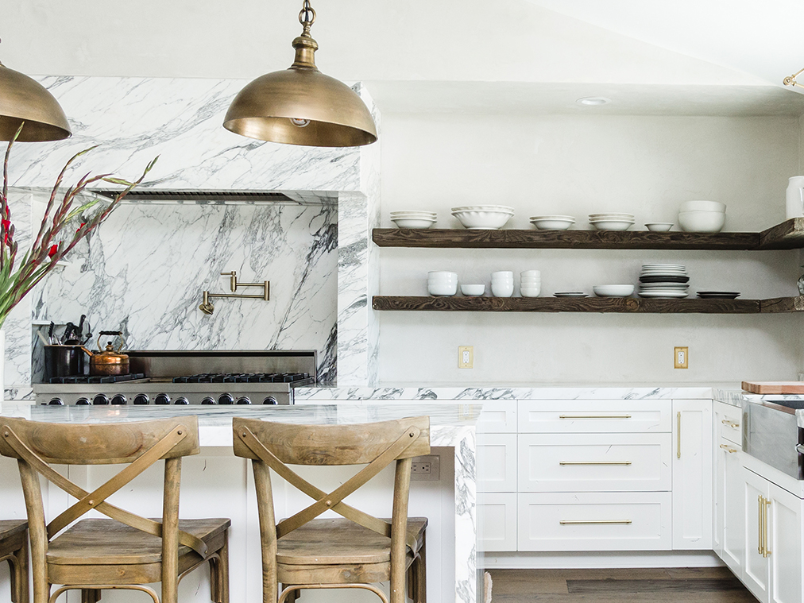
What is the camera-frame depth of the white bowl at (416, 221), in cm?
396.3
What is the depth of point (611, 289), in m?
3.96
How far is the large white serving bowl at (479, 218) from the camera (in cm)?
396.1
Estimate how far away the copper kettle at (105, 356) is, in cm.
392.3
